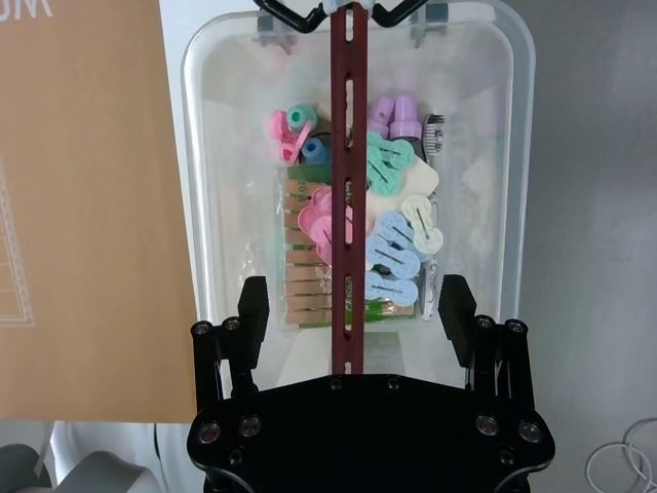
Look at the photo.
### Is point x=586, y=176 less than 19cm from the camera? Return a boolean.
false

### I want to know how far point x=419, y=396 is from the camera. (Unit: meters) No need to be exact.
0.12m

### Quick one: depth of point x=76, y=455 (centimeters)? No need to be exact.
68cm

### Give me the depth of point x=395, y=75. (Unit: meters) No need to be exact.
0.35m

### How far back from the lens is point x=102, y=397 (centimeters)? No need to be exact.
51cm

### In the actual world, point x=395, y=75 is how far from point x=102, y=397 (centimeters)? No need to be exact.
51cm

